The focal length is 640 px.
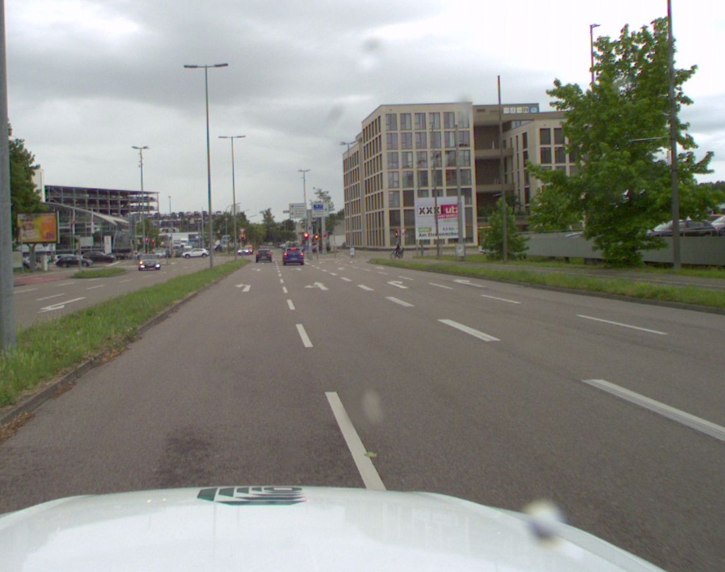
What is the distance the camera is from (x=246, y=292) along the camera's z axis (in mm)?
22079

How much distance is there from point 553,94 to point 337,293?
50.5 feet

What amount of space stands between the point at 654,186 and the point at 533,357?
2106cm

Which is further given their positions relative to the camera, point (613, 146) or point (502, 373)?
point (613, 146)

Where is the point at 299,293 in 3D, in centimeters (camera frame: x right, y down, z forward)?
(-219, 25, 2087)

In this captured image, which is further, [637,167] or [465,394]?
[637,167]

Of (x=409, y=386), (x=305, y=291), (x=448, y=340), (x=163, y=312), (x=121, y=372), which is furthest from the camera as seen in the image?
(x=305, y=291)

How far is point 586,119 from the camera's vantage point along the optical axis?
90.6ft

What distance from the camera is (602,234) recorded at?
3091 cm

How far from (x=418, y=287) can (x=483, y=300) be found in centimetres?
573

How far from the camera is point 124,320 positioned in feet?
36.0

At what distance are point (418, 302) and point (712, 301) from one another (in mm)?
6341

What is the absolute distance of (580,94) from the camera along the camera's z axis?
27.6m

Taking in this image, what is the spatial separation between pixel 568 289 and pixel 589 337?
10334mm

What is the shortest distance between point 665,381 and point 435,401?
9.33 ft

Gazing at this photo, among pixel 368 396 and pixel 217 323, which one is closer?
pixel 368 396

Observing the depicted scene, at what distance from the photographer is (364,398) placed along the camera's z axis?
22.1 ft

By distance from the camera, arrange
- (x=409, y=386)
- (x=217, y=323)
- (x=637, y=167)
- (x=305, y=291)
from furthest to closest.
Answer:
(x=637, y=167)
(x=305, y=291)
(x=217, y=323)
(x=409, y=386)

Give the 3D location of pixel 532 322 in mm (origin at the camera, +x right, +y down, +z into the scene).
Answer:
(3105, 647, 13297)

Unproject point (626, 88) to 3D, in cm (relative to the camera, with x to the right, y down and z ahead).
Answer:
(1085, -842, 2949)

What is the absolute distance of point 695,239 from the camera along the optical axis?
33.6 meters

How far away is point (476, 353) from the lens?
31.1 feet

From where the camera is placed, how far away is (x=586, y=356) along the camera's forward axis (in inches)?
366
